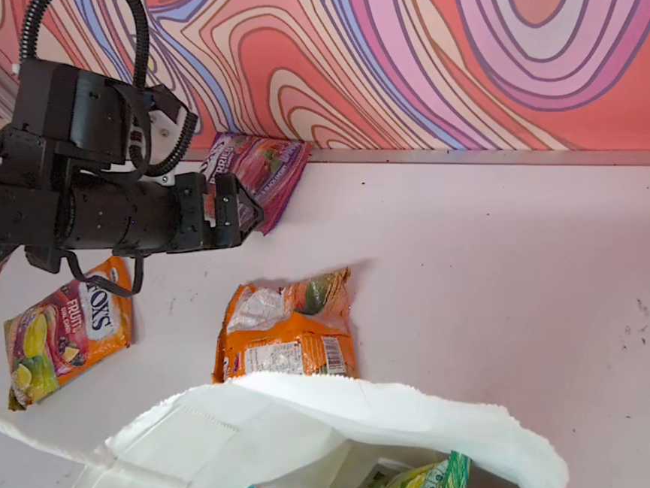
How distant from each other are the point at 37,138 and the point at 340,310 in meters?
0.28

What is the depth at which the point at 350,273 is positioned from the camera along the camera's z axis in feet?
1.68

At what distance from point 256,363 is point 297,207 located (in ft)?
0.69

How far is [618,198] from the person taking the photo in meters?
0.48

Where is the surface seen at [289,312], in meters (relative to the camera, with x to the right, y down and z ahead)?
(-0.032, 0.064, 0.503)

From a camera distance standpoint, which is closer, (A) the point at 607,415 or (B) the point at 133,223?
(A) the point at 607,415

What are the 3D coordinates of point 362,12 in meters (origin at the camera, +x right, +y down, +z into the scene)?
(0.041, -0.219, 0.519)

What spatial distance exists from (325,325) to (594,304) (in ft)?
0.83

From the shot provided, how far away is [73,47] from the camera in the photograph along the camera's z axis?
70.9 cm

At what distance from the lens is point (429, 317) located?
1.597 ft

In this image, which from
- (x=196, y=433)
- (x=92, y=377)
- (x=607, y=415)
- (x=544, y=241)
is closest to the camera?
(x=196, y=433)

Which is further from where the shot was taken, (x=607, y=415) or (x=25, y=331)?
(x=25, y=331)

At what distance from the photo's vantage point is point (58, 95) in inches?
14.61

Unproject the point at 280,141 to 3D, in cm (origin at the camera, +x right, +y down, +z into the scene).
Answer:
(-5.3, -12.1, 66.5)

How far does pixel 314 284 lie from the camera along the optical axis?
50.7 centimetres

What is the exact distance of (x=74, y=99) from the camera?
37.7cm

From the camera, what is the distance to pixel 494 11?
1.531 ft

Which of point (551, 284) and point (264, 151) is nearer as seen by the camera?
point (551, 284)

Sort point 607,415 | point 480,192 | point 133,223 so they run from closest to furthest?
point 607,415, point 133,223, point 480,192

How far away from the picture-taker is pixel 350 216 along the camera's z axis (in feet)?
1.94

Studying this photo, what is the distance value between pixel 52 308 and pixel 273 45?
38.4 cm

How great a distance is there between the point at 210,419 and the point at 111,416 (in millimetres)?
375

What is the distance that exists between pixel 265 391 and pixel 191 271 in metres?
0.42
